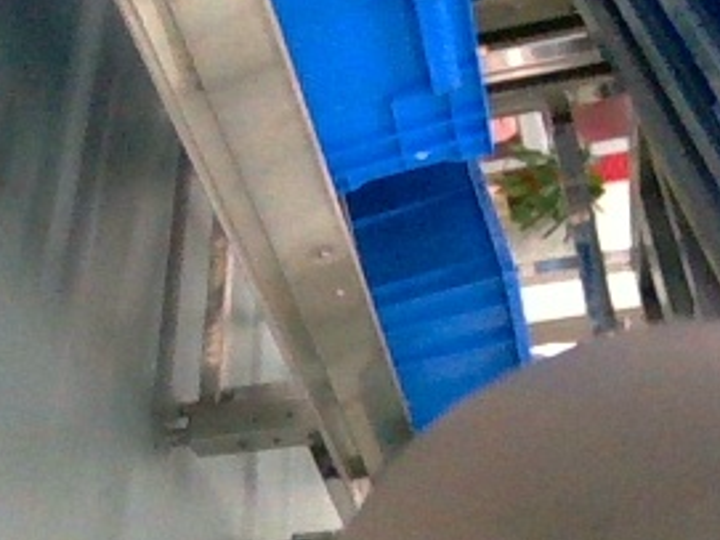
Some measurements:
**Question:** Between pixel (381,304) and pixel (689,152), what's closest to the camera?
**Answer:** pixel (381,304)

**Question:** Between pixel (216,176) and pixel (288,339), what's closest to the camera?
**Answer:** pixel (216,176)

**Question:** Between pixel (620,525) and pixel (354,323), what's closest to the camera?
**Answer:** pixel (620,525)

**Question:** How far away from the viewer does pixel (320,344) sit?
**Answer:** approx. 107.5 centimetres

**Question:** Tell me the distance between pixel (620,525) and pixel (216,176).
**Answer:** approx. 82.7 centimetres

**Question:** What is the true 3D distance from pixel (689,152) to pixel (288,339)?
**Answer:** approx. 81.4 centimetres

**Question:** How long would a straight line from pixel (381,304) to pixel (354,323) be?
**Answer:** approx. 3.7 centimetres

